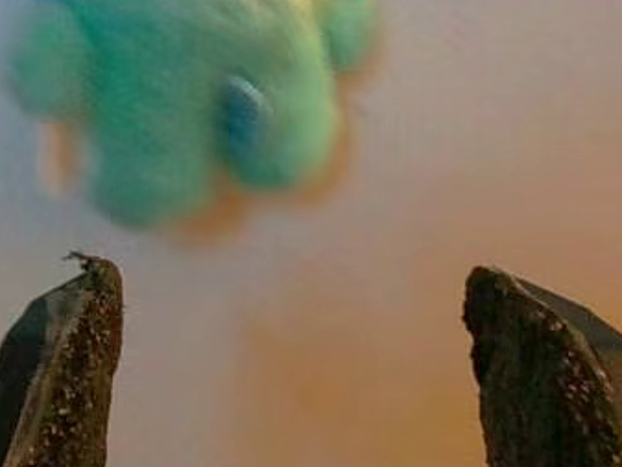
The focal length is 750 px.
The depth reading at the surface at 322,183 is 18.4 cm.
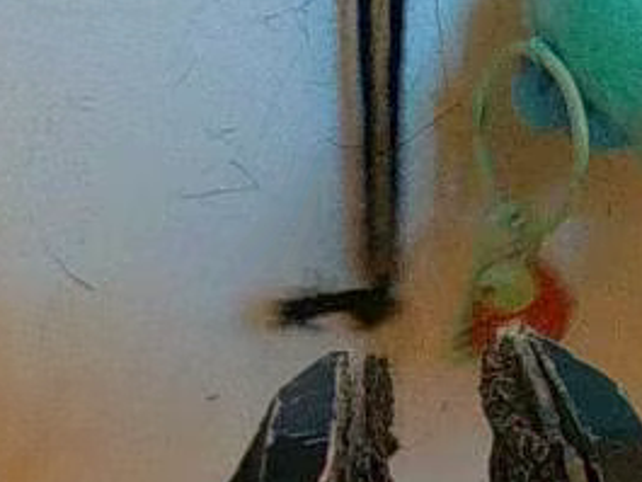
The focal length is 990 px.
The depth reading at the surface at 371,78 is 22.2 cm.
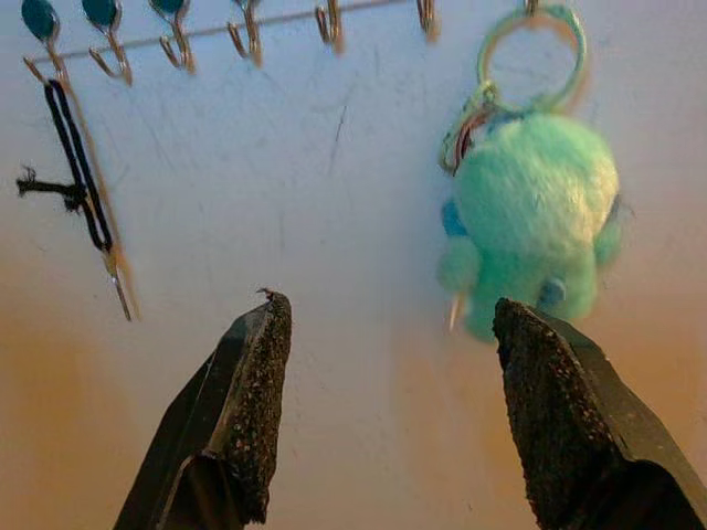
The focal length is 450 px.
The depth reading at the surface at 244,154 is 23.3 cm.
